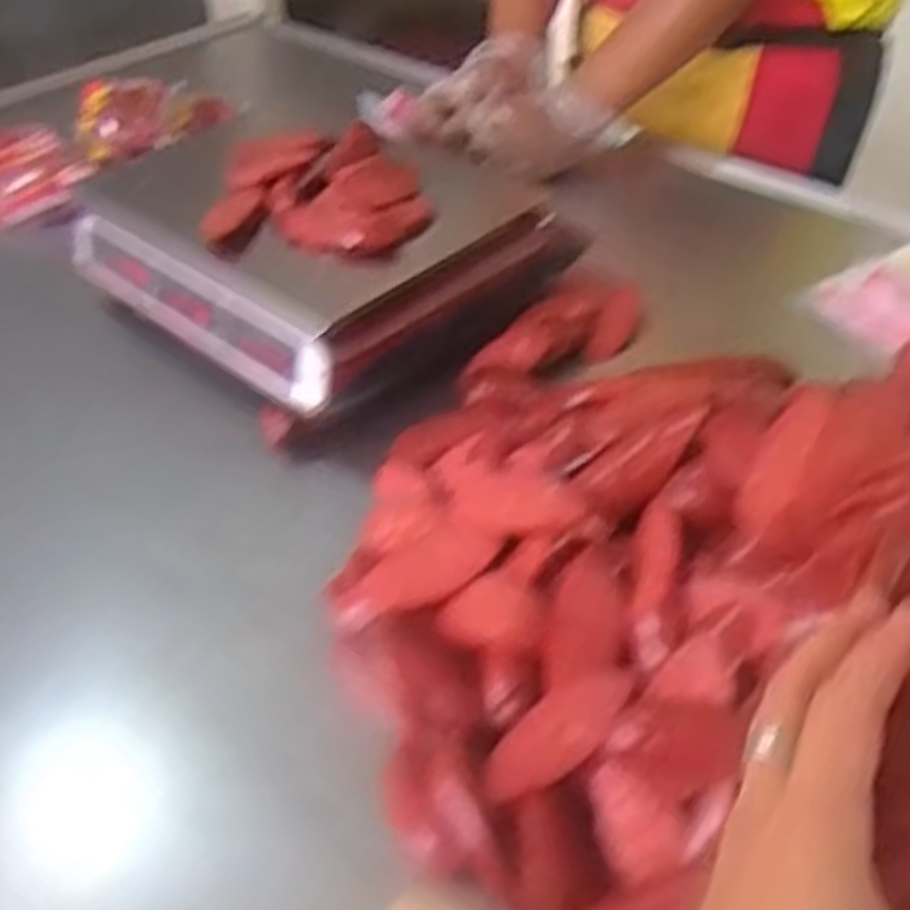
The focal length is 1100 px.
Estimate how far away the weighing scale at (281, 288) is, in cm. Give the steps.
Edges: (72, 259), (584, 243)
Real size: about 44.7 cm
Size in pixels = sqrt((584 - 72)^2 + (259 - 243)^2) = 512 px
Depth = focal length * real size / size in pixels = 1100 * 44.7 / 512 = 96.0 cm
